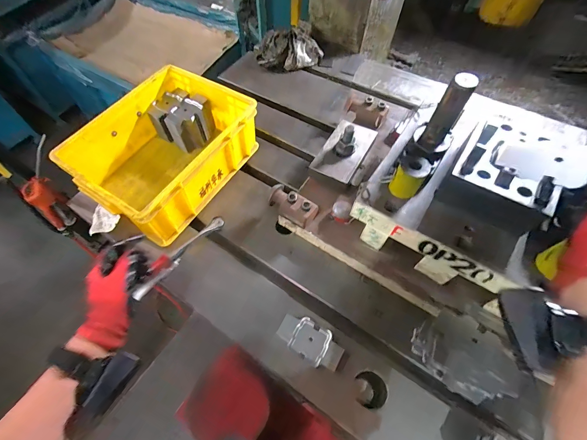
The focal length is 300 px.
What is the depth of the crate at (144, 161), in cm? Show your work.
Edge pixels: (219, 83), (104, 209)
Actual size across the line of sight ≈ 36.2 cm
Size in pixels = √((219 − 104)² + (209 − 83)²) = 171 px
Depth = focal length × actual size ÷ size in pixels = 300 × 36.2 ÷ 171 = 63.5 cm
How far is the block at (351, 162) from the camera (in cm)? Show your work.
Edge pixels: (358, 125), (327, 177)
Actual size across the line of sight ≈ 11.8 cm
Size in pixels = √((358 − 327)² + (177 − 125)²) = 61 px
Depth = focal length × actual size ÷ size in pixels = 300 × 11.8 ÷ 61 = 58.0 cm
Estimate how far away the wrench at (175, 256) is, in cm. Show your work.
Edge pixels: (132, 298), (222, 218)
Actual size across the line of sight ≈ 23.4 cm
Size in pixels = √((222 − 132)² + (298 − 218)²) = 120 px
Depth = focal length × actual size ÷ size in pixels = 300 × 23.4 ÷ 120 = 58.5 cm
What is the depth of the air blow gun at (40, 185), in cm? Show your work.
Edge pixels: (40, 137), (73, 225)
Actual size across the line of sight ≈ 20.7 cm
Size in pixels = √((73 − 40)² + (225 − 137)²) = 94 px
Depth = focal length × actual size ÷ size in pixels = 300 × 20.7 ÷ 94 = 66.1 cm
